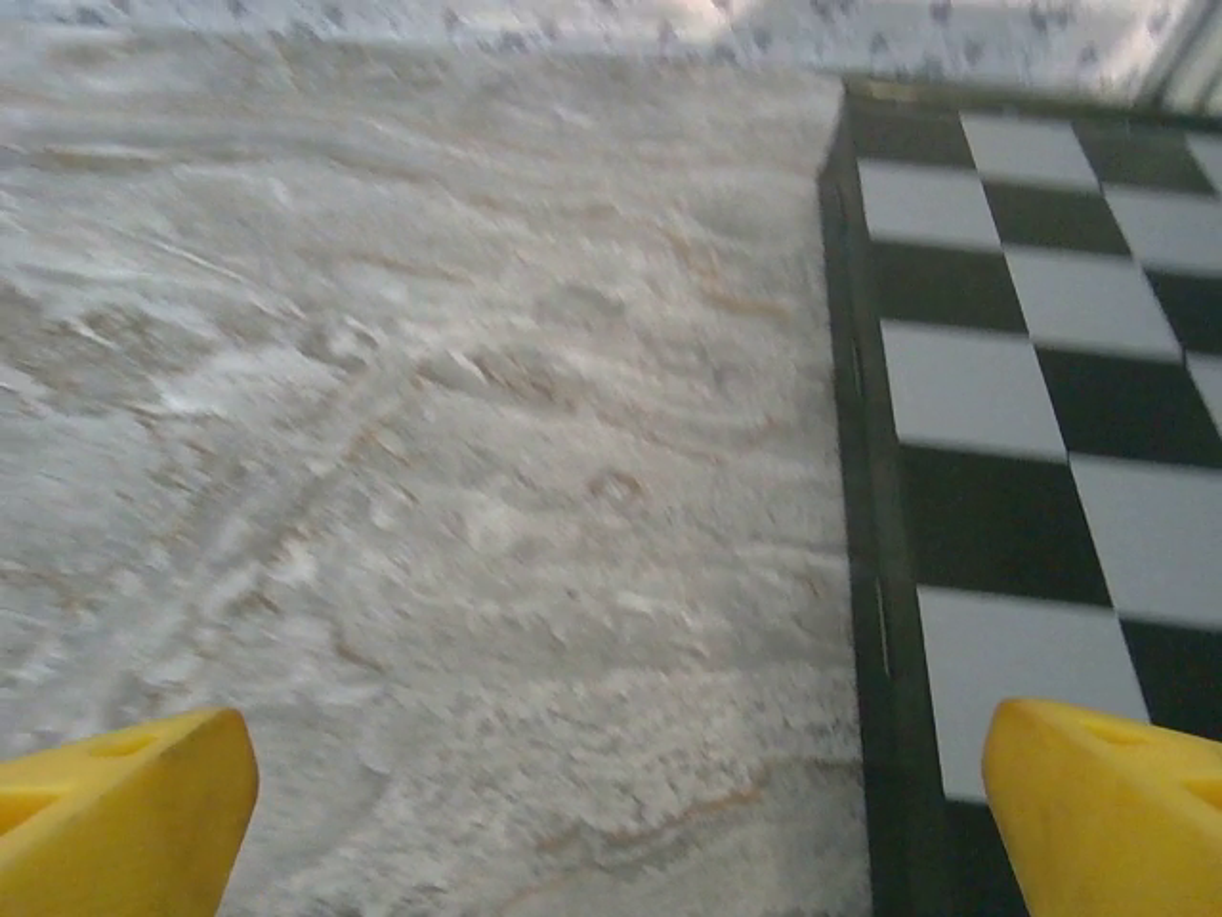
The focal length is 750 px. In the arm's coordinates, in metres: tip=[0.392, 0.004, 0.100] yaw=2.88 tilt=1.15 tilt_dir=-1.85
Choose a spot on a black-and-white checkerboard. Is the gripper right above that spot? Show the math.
Black-and-white checkerboard: at (1032, 383)
Spot straight below the gripper: (605, 877)
Gap right in the picture ≈ 0.107 m
Gap up in the picture ≈ 0.101 m
Picture right, in the arm's axes = (cos(yaw), sin(yaw)) = (cos(2.88), sin(2.88)) = (-0.966, 0.259)
Picture up, in the arm's axes = (-sin(yaw), cos(yaw)) = (-0.259, -0.966)
Move = gap right * picture right + gap up * picture up = 0.107 * (-0.966, 0.259) + 0.101 * (-0.259, -0.966) = (-0.130, -0.070) m
Goal = tip + move = (0.392, 0.004) + (-0.130, -0.070) = (0.262, -0.066) m
Distance to move = sqrt((-0.130)^2 + (-0.070)^2) = 0.148 m
Lined up (within 0.02 m)? 0.148 >= 0.02, so no
